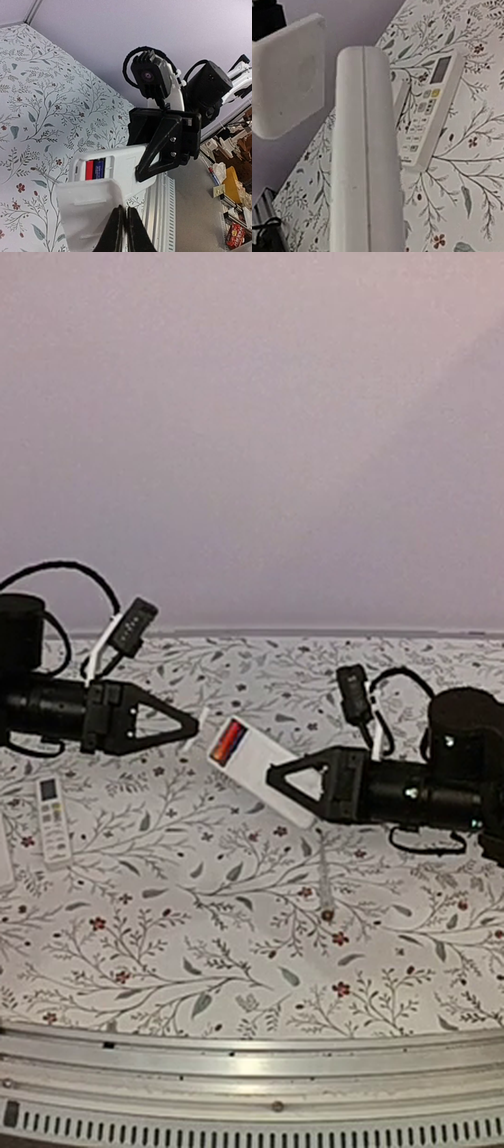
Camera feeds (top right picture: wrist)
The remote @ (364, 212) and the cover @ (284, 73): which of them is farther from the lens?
cover

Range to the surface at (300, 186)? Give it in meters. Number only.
0.62

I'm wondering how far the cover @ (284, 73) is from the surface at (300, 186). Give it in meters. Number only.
0.50

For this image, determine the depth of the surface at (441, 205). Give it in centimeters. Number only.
36

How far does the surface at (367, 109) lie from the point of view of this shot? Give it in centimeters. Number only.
10

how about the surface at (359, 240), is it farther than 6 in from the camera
no

